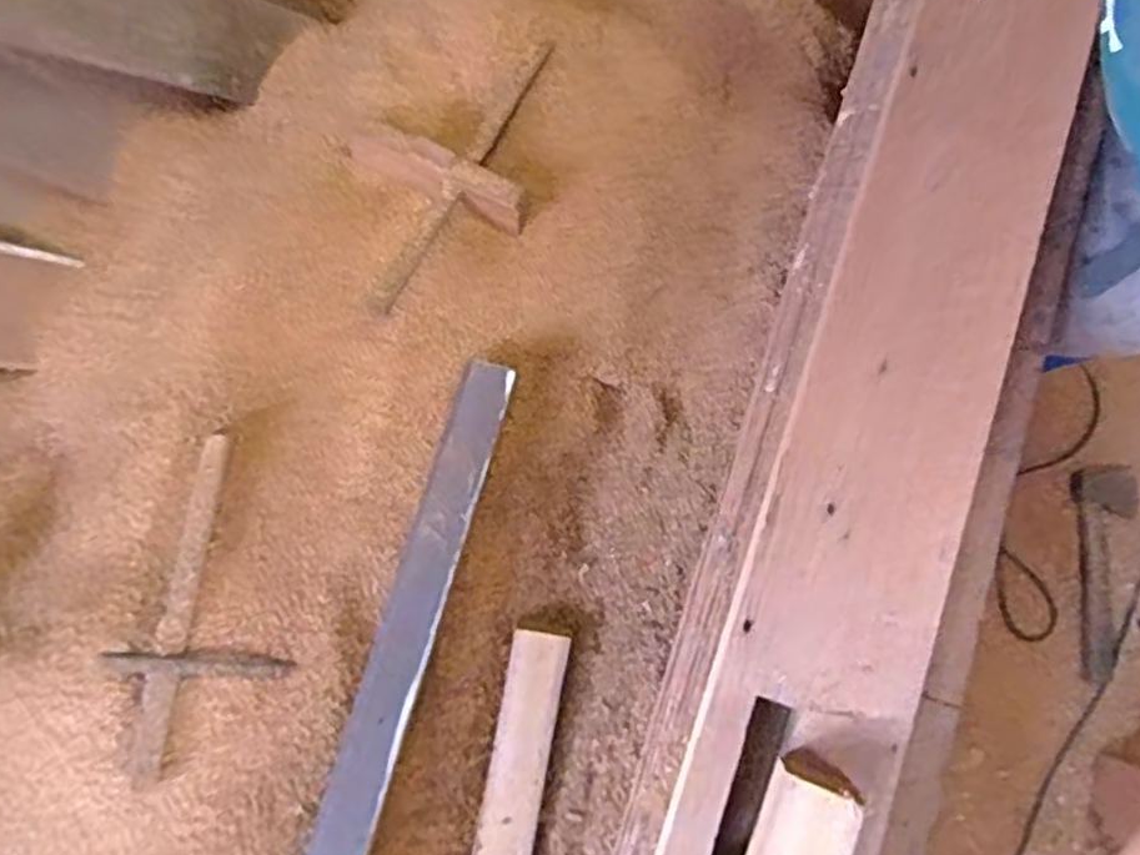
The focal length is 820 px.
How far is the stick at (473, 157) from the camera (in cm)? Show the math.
Edge pixels: (546, 44), (373, 315)
Actual size ≈ 32.8 cm
Apparent size = √((546 − 373)² + (315 − 44)²) = 322 px
Depth = focal length × actual size ÷ apparent size = 820 × 32.8 ÷ 322 = 83.5 cm
